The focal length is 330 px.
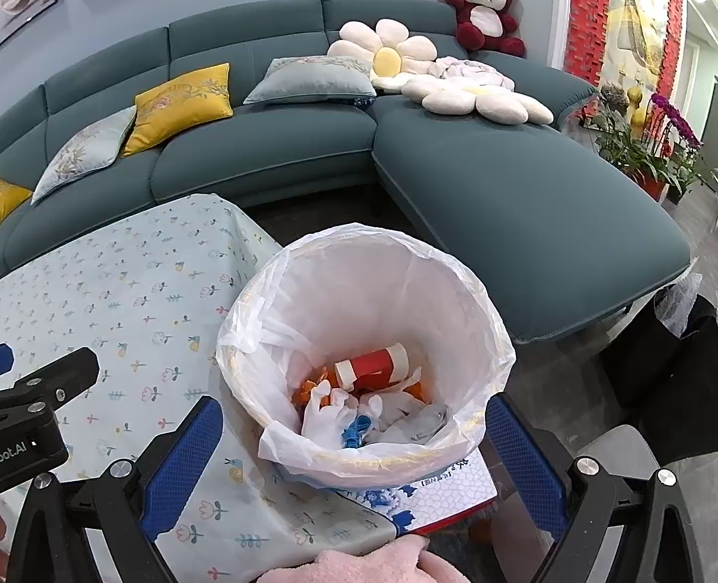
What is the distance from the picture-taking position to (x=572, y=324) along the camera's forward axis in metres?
0.467

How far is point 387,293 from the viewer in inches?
16.02

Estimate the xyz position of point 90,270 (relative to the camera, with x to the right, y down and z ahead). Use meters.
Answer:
(-0.430, -0.041, 0.395)

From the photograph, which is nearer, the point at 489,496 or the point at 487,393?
the point at 487,393

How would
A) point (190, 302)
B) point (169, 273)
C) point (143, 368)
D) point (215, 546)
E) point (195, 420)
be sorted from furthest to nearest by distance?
point (169, 273) → point (190, 302) → point (143, 368) → point (215, 546) → point (195, 420)

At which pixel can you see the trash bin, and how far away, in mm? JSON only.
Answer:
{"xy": [369, 355], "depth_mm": 411}

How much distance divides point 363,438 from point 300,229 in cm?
92.2

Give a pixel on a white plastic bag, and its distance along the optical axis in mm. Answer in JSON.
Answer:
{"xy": [459, 297], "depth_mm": 339}

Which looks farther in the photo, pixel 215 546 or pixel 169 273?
pixel 169 273

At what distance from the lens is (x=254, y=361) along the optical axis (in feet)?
0.903

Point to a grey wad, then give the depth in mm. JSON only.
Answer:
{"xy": [422, 421], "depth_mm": 374}

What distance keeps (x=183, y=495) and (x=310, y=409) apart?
1.042ft

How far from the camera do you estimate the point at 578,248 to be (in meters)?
0.486

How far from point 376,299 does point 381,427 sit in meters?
0.165

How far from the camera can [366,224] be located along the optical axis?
1188mm

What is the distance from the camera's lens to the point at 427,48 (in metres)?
1.193

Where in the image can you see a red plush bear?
[482, 12]

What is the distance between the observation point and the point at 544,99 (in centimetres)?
103.4

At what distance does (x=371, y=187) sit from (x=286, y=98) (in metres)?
0.541

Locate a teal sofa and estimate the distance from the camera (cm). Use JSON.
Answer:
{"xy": [269, 155], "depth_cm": 87.1}

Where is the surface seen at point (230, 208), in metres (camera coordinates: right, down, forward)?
(-0.209, -0.137, 0.494)

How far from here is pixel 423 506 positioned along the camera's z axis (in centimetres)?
38.6
